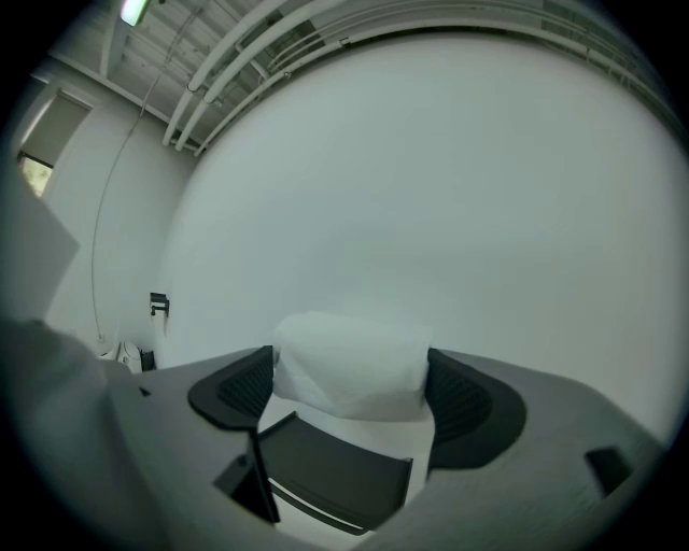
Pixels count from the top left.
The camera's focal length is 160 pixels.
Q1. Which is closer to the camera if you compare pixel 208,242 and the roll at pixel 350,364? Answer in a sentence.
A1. Between pixel 208,242 and the roll at pixel 350,364, the one more in the foreground is the roll at pixel 350,364.

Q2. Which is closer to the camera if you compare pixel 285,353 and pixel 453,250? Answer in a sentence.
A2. Between pixel 285,353 and pixel 453,250, the one more in the foreground is pixel 285,353.

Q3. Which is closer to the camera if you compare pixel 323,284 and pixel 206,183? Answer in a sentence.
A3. Between pixel 323,284 and pixel 206,183, the one more in the foreground is pixel 323,284.

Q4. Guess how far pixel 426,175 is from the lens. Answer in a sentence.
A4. Pixel 426,175 is at a depth of 18.5 centimeters.

